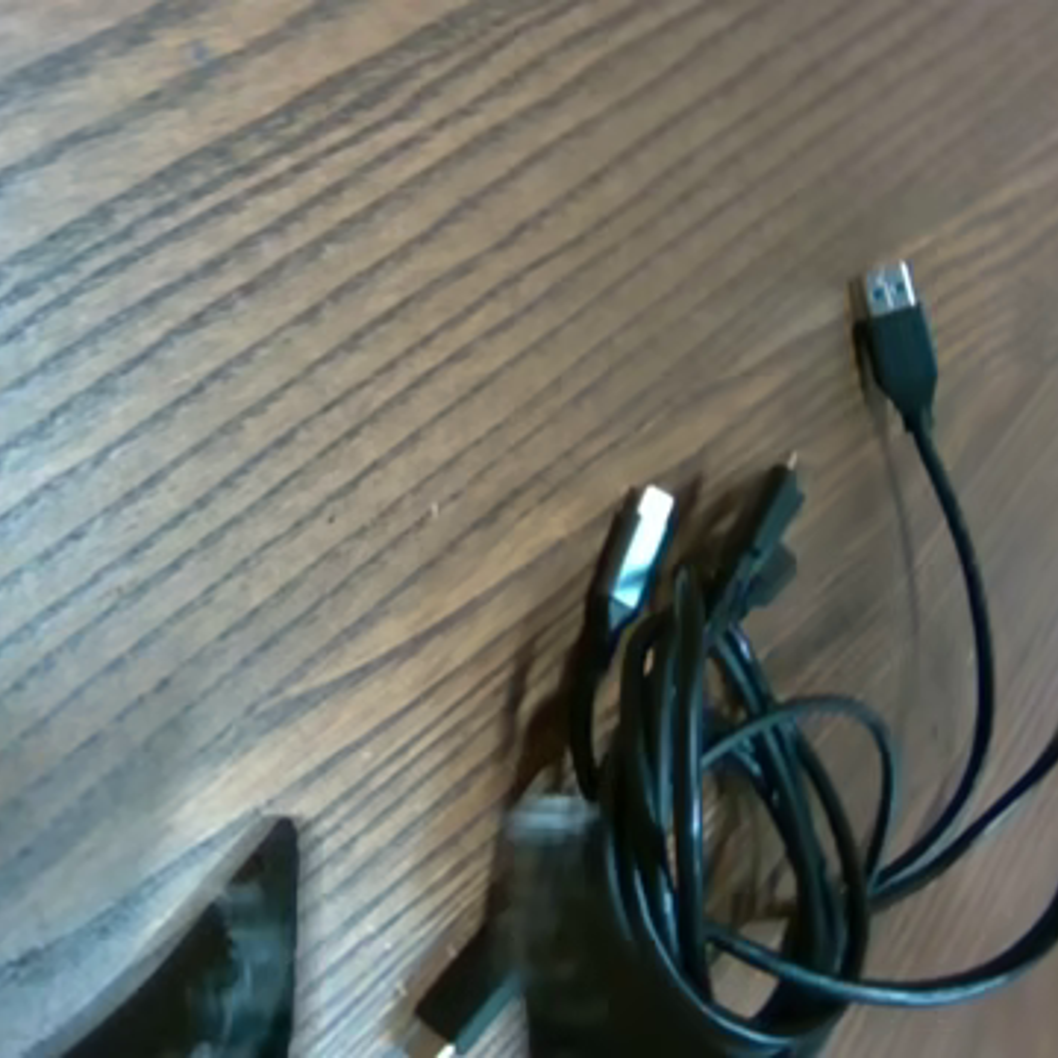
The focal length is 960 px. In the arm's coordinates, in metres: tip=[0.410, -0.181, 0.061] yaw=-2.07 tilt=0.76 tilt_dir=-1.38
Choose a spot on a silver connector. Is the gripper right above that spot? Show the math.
Silver connector: at (886, 283)
Where the gripper would land: (156, 739)
Offset right in the image: about 0.219 m
Offset up in the image: about 0.107 m
Image right, in the arm's axes = (cos(yaw), sin(yaw)) = (cos(-2.07), sin(-2.07)) = (-0.479, -0.878)
Image up, in the arm's axes = (-sin(yaw), cos(yaw)) = (0.878, -0.479)
Move = offset right * image right + offset up * image up = 0.219 * (-0.479, -0.878) + 0.107 * (0.878, -0.479) = (-0.011, -0.244) m
Goal = tip + move = (0.410, -0.181) + (-0.011, -0.244) = (0.399, -0.425) m
Distance to move = sqrt((-0.011)^2 + (-0.244)^2) = 0.244 m
Lined up (within 0.02 m)? 0.244 >= 0.02, so no
